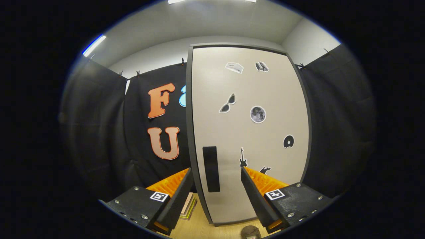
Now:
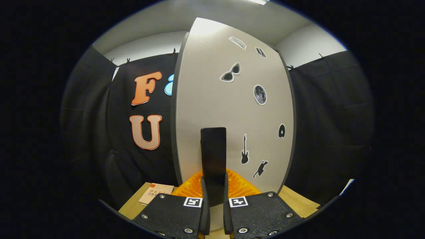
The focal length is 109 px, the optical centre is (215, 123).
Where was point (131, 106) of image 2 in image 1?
[148, 119]
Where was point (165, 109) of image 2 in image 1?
[181, 120]
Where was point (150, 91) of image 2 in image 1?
[165, 104]
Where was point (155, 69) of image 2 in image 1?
[167, 81]
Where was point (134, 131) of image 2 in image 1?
[153, 142]
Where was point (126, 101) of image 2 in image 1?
[142, 114]
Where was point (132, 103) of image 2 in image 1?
[149, 116]
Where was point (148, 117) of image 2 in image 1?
[166, 129]
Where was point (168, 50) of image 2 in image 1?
[176, 60]
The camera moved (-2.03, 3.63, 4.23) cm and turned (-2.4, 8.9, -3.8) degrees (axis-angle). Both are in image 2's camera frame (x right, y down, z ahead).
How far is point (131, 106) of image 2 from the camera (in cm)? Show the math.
Same point in image 1: (148, 119)
Lens distortion: too large to triangulate
Estimated depth ≈ 61.7 cm
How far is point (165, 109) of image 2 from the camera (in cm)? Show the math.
Same point in image 1: (181, 120)
Lens distortion: too large to triangulate
Estimated depth ≈ 64.8 cm
